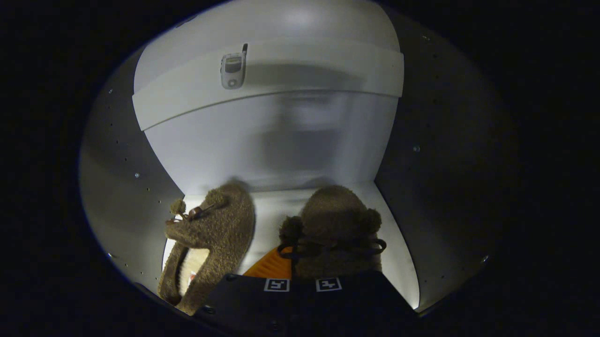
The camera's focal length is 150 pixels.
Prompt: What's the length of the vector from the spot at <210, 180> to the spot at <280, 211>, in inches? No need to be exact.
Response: 5 inches

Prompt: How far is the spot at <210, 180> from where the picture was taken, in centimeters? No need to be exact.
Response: 20 centimeters

